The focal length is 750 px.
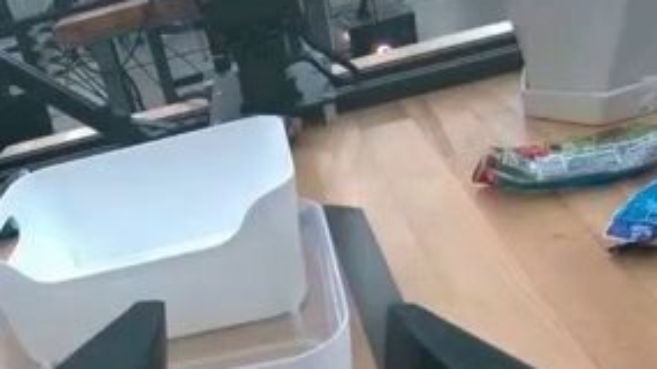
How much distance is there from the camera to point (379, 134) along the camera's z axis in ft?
2.263

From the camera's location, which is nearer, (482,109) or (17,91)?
(482,109)

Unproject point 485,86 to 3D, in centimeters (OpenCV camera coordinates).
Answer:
(14.7, -9.4, 75.0)

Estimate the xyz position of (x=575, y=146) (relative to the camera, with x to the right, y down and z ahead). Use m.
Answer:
(0.163, -0.025, 0.530)

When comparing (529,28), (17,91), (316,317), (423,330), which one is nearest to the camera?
(423,330)

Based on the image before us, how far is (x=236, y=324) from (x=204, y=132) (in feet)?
0.505

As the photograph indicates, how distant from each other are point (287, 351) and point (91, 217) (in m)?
0.205

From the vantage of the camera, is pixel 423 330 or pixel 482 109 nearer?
pixel 423 330

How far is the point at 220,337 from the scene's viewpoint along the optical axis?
427 millimetres

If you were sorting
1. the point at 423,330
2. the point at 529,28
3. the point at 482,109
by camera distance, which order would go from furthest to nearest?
1. the point at 482,109
2. the point at 529,28
3. the point at 423,330

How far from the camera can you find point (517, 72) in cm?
77.3

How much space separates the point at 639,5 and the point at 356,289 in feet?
0.993

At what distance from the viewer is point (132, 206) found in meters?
0.527

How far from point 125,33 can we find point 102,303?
5.883ft

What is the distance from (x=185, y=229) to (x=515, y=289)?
0.235m

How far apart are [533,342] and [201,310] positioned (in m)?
0.178

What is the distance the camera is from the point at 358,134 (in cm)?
70.2

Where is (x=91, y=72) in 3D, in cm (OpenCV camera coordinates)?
(-76.8, -36.1, 230.9)

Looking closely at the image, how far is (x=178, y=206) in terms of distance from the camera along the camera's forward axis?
530 mm

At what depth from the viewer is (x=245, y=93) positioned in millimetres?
746

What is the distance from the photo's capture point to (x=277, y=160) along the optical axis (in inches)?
19.74

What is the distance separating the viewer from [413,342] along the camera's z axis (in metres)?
0.099

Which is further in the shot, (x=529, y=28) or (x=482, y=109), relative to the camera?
(x=482, y=109)
